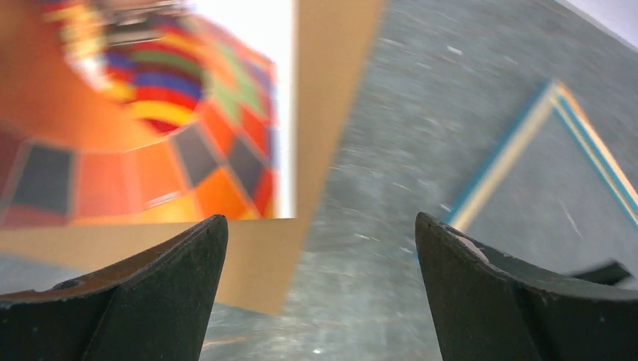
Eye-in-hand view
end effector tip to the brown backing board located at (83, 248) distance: 24.0 cm
